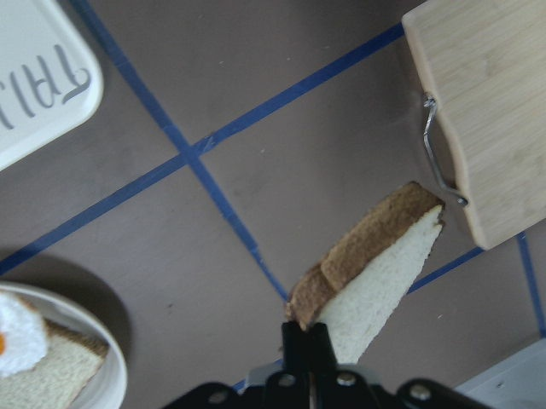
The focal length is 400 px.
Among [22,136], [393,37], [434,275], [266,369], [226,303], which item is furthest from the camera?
[434,275]

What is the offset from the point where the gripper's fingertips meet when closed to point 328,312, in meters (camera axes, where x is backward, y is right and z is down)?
(0.010, 0.008, -0.017)

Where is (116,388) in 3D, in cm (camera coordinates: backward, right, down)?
(-35.7, -14.3, 16.6)

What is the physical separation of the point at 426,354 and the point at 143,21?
0.44 metres

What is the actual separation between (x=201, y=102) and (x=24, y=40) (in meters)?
0.12

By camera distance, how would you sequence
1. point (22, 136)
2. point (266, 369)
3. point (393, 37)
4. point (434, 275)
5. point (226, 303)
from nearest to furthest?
1. point (266, 369)
2. point (22, 136)
3. point (393, 37)
4. point (226, 303)
5. point (434, 275)

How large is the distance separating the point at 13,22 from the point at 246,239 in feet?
0.73

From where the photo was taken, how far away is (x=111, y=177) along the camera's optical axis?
0.975 ft

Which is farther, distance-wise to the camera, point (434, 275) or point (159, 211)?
point (434, 275)

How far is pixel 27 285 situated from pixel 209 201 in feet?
0.52

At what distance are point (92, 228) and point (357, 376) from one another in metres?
0.26

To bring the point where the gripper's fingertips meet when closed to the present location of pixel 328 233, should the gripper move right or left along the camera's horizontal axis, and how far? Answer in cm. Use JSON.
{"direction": "right", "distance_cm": 3.6}

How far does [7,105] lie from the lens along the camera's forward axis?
26.0 cm

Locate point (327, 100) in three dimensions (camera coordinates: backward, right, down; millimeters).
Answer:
(-306, 40, -81)

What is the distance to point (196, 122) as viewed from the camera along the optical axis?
0.29 m

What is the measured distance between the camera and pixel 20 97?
0.26m

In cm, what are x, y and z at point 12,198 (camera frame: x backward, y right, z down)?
(-28.8, -19.2, -0.5)

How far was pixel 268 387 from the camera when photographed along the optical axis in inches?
4.35

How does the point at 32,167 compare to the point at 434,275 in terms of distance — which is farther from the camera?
the point at 434,275

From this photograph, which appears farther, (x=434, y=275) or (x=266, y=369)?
(x=434, y=275)

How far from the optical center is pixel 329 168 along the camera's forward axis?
33.1 centimetres

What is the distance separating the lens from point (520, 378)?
506 millimetres

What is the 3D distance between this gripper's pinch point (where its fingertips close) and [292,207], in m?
0.19

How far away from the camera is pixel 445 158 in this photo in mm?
348

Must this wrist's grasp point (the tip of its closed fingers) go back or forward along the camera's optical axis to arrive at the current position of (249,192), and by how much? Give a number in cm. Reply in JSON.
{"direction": "forward", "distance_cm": 16.5}

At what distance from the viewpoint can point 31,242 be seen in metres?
0.31

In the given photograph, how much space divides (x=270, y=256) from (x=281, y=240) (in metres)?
0.02
